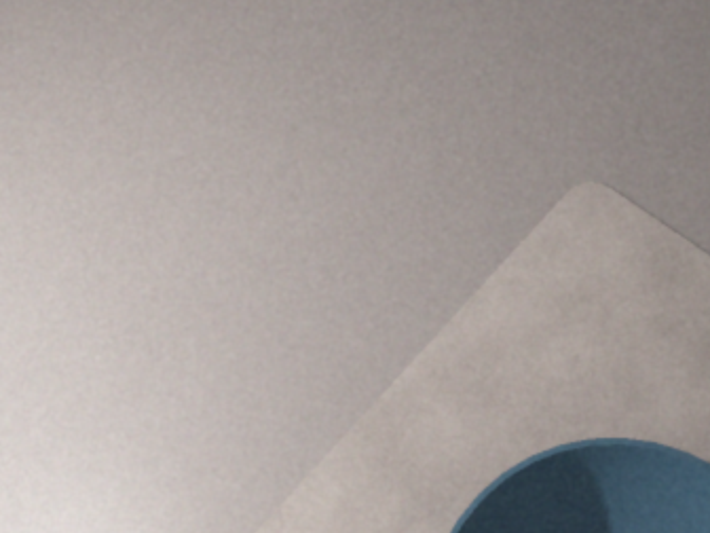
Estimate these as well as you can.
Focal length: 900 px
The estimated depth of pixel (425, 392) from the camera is 46.1 centimeters.
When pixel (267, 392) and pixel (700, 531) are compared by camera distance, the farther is pixel (267, 392).
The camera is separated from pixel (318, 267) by 51.3 centimeters.
